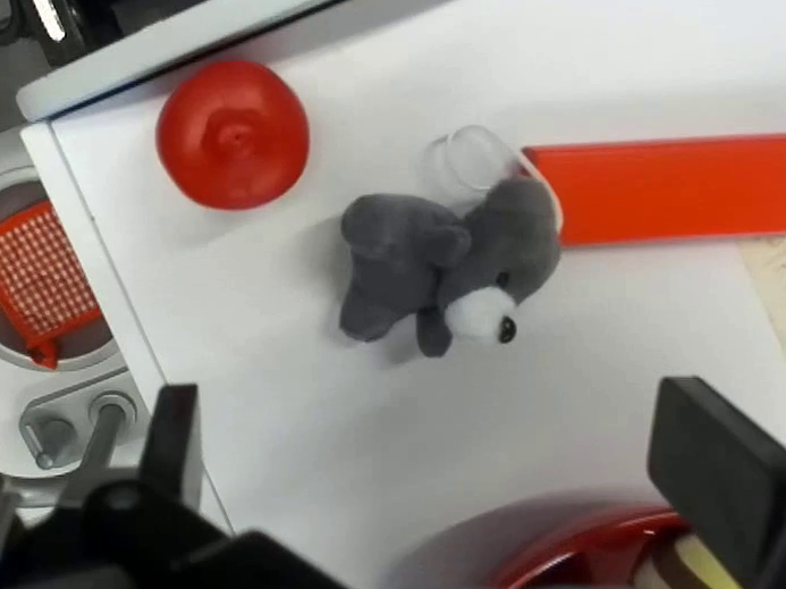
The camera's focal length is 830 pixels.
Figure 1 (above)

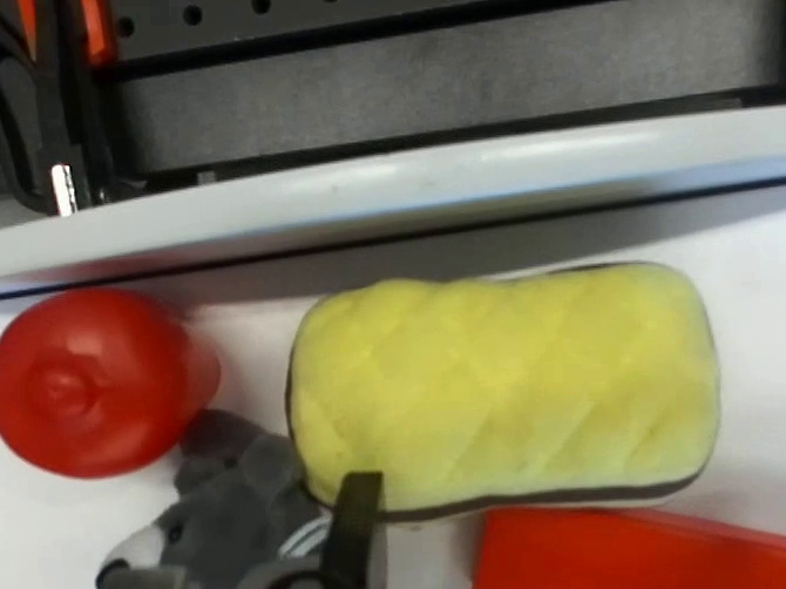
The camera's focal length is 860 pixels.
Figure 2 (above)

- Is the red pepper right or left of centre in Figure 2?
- left
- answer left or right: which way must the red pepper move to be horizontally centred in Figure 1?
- right
